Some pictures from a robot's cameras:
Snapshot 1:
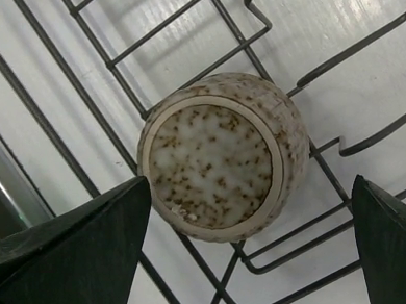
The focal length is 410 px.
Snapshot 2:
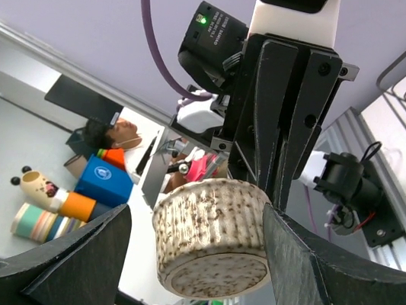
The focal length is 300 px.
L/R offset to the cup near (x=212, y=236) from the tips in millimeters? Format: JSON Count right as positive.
{"right_mm": 8}
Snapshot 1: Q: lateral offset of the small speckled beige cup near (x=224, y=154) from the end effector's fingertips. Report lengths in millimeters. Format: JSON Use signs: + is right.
{"right_mm": -10}
